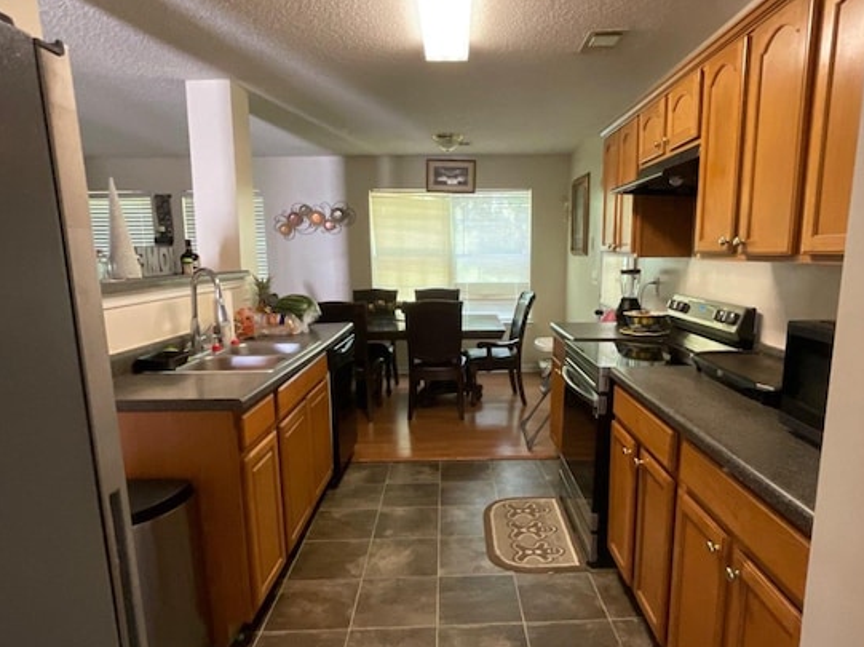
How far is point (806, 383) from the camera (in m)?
1.404
